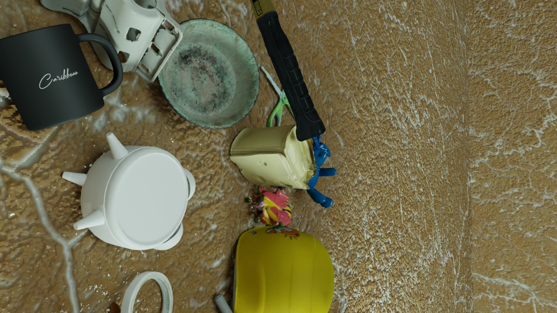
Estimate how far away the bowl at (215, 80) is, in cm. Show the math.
Opposite edges: (208, 18), (208, 128)
Physical span ≈ 15.9 cm
Span in pixels = 128 − 18 = 110 px
Focal length ≈ 400 px
Distance = focal length × physical span ÷ span in pixels = 400 × 15.9 ÷ 110 = 57.8 cm
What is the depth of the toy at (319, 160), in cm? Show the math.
Opposite edges: (320, 135), (312, 199)
Physical span ≈ 13.8 cm
Span in pixels = √((320 − 312)² + (199 − 135)²) = 64 px
Distance = focal length × physical span ÷ span in pixels = 400 × 13.8 ÷ 64 = 86.2 cm
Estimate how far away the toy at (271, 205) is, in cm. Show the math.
Opposite edges: (245, 201), (288, 201)
Physical span ≈ 7.9 cm
Span in pixels = 288 − 245 = 43 px
Distance = focal length × physical span ÷ span in pixels = 400 × 7.9 ÷ 43 = 73.5 cm
